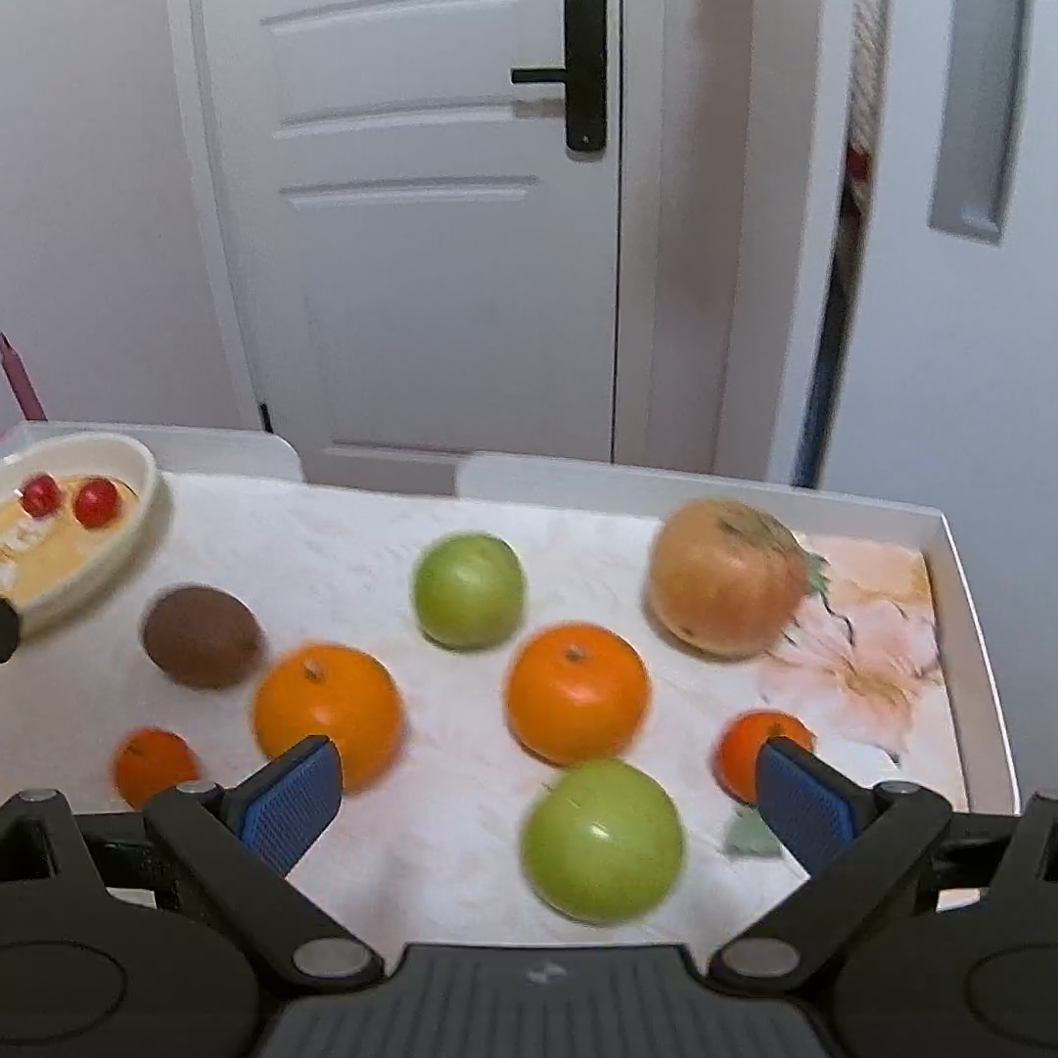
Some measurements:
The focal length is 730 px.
[INFO] estimated width of the persimmon at [577, 698]: 55 mm
[INFO] more distant of the white door at [435, 216] / the green apple at [599, 842]: the white door
